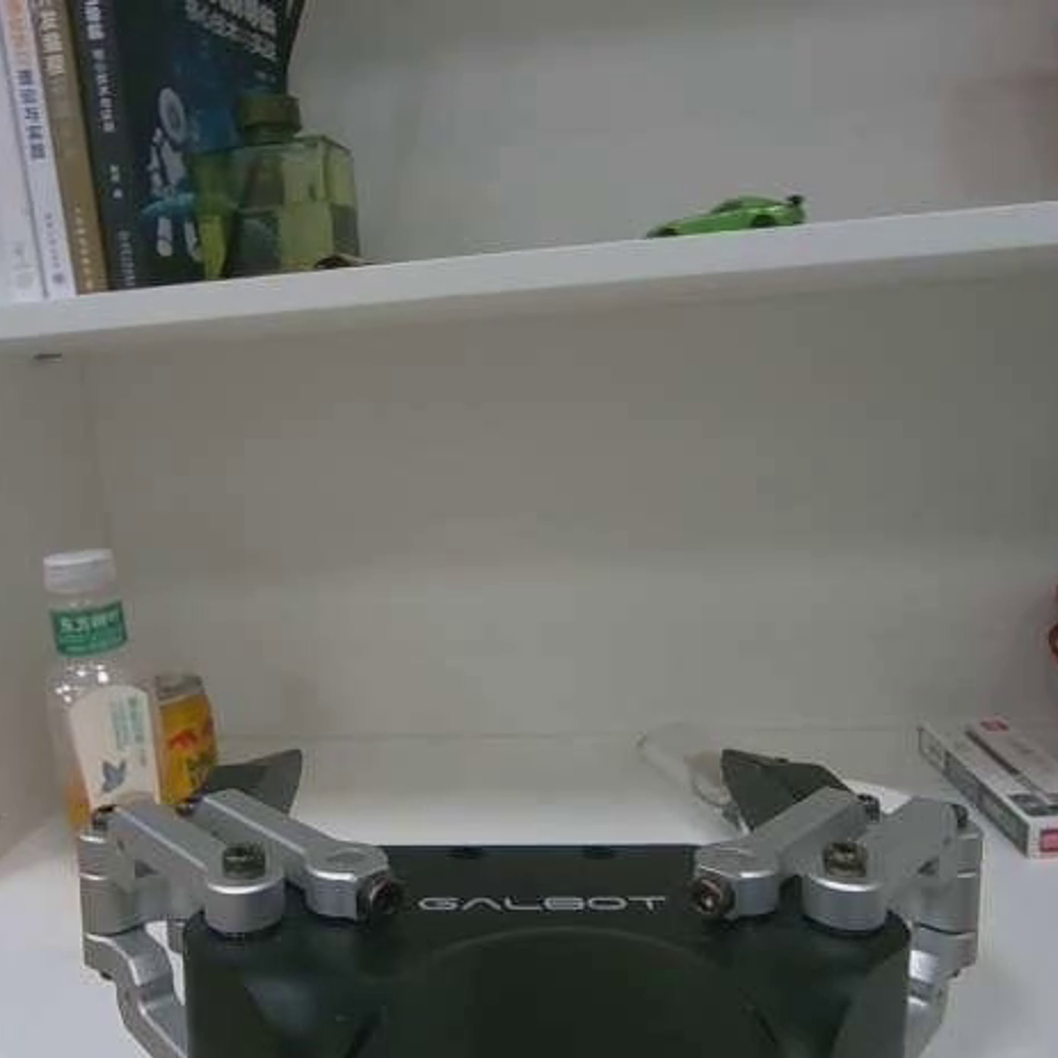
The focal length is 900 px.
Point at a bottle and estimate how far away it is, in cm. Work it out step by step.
Position in the image: (101, 709)
Edges: (49, 694), (137, 680)
Size in pixels = sqrt((137 - 49)**2 + (694 - 680)**2) = 89 px
Real size ~ 5.1 cm
Distance from the camera = focal length * real size / size in pixels = 900 * 5.1 / 89 = 51.6 cm
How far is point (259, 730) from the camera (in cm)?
76.1
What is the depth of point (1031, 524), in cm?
63.2
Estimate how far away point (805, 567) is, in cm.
66.1
